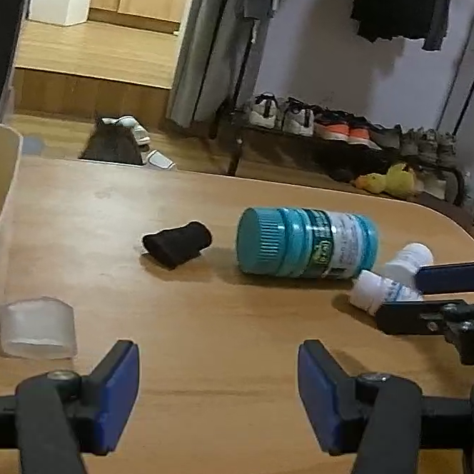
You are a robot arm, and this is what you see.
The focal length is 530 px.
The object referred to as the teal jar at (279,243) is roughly 10 cm long.
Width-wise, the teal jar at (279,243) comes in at 4 cm.
